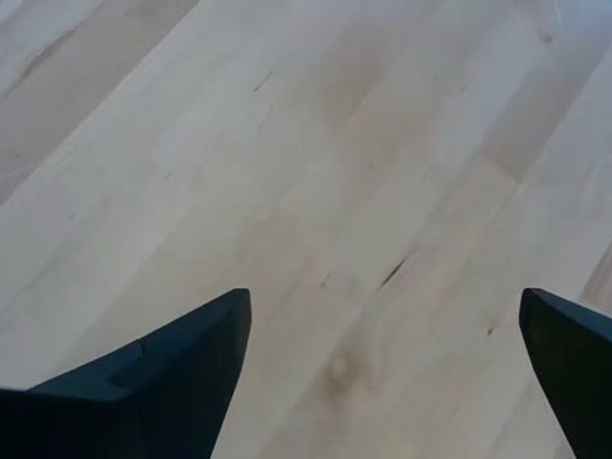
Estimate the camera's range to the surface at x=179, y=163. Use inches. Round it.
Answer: Its depth is about 12 in.
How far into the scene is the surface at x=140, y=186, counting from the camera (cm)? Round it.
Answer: Around 30 cm.
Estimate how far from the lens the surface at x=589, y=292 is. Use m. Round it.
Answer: Roughly 0.31 m.
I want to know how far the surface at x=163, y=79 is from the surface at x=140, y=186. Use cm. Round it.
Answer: My estimate is 8 cm.
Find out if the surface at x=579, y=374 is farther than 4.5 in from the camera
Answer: No.
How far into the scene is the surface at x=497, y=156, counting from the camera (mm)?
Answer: 321 mm from the camera.
